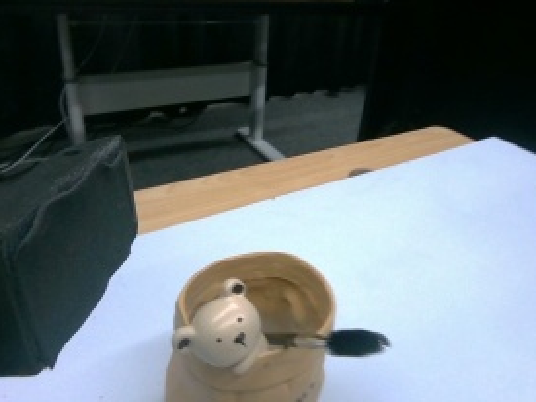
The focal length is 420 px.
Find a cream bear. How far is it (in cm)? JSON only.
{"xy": [223, 338], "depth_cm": 16.1}
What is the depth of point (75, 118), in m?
1.458
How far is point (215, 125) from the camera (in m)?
2.147
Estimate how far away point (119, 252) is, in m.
0.081
